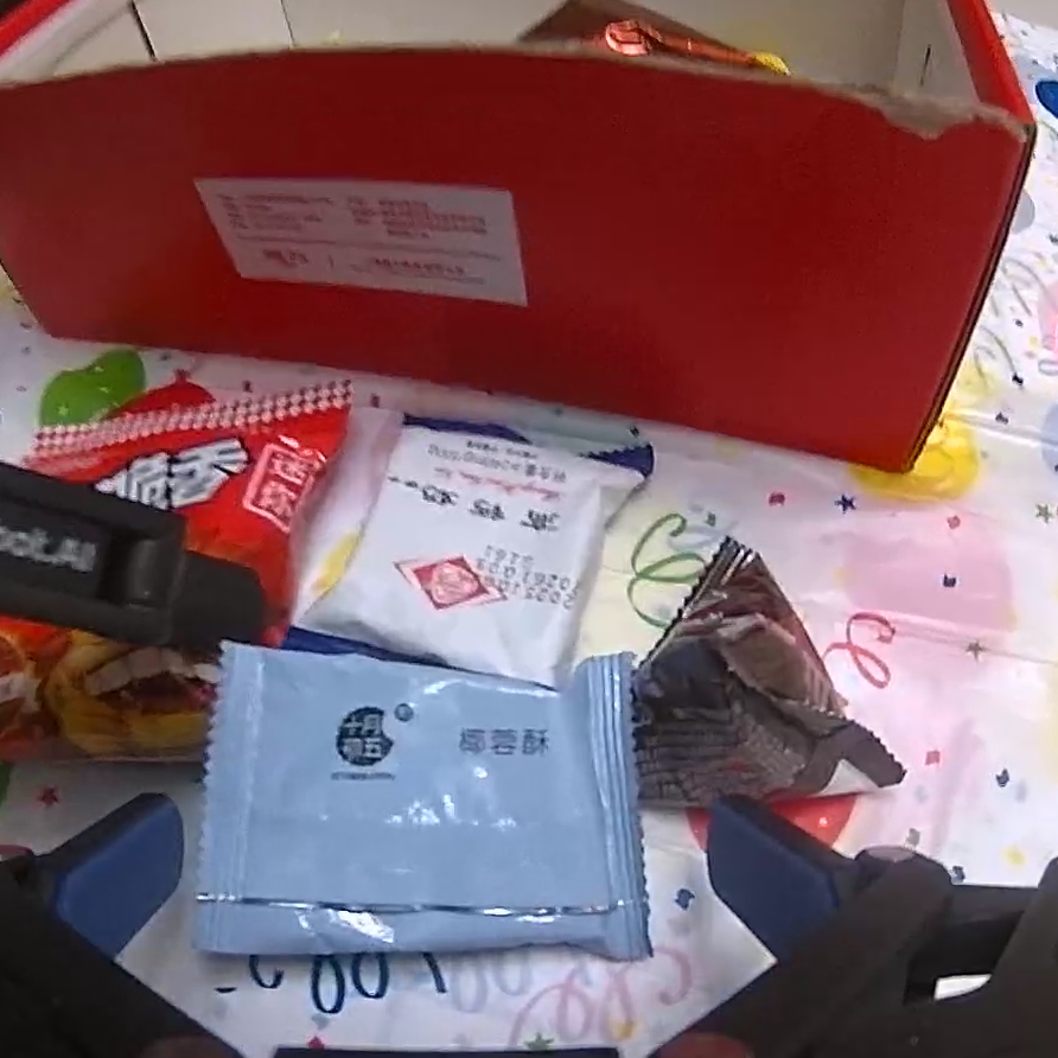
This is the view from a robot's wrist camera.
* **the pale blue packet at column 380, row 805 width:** 54 mm
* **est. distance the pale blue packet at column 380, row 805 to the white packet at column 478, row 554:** 63 mm
